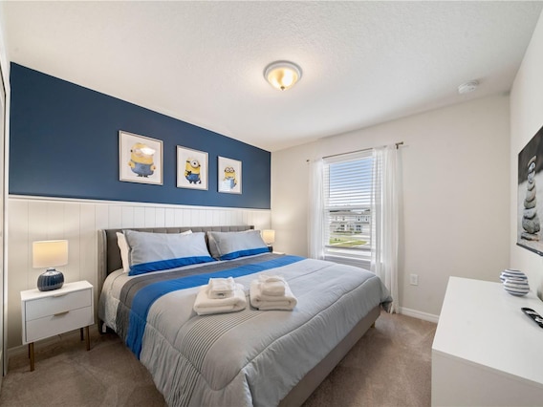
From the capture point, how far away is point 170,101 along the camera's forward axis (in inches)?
107

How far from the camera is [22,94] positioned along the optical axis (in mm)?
2150

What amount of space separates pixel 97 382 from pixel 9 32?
101 inches

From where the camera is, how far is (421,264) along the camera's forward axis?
8.94 ft

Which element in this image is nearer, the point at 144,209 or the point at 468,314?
the point at 468,314

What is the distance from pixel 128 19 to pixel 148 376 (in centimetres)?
251

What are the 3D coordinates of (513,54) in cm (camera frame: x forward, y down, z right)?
(172, -117, 192)

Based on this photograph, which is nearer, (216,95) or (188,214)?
(216,95)

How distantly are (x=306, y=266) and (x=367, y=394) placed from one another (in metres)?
1.16

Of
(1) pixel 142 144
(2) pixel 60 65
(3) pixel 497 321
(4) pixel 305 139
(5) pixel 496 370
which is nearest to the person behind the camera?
(5) pixel 496 370

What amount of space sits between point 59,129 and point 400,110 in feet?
11.9

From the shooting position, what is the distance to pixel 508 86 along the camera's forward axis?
2.15 metres

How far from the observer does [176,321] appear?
1.38m

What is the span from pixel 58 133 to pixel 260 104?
2.00 metres

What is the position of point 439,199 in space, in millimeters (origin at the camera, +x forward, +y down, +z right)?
(2612, -51, 1986)

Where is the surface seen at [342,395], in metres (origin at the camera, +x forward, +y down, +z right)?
(1.54, 1.30, 0.49)

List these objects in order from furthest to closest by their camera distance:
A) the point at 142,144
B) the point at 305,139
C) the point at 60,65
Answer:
the point at 305,139, the point at 142,144, the point at 60,65

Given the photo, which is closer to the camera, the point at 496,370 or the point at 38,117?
the point at 496,370

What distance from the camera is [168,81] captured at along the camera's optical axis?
2.31 metres

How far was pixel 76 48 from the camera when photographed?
1.88m

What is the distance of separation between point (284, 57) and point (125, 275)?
2.39 metres

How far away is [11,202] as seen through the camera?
6.81ft

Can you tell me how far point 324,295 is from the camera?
5.45 feet
